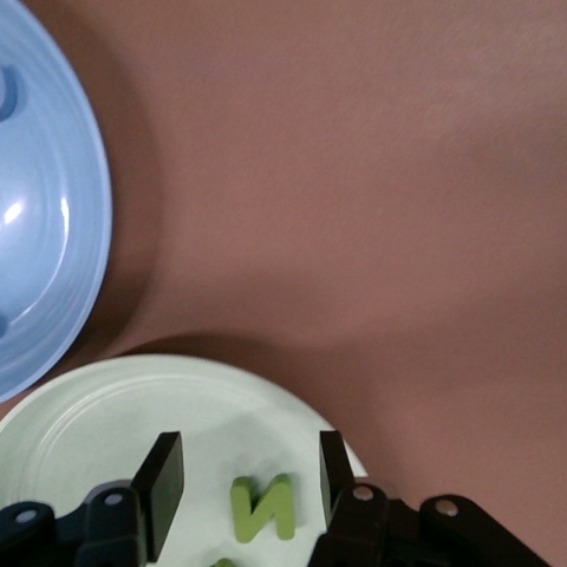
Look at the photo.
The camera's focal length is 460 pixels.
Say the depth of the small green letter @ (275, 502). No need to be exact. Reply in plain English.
Looks like 9 in.

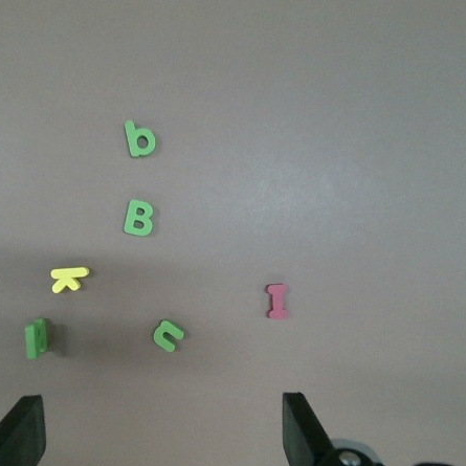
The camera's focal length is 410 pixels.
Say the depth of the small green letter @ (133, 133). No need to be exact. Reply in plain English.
Looks like 14 in.

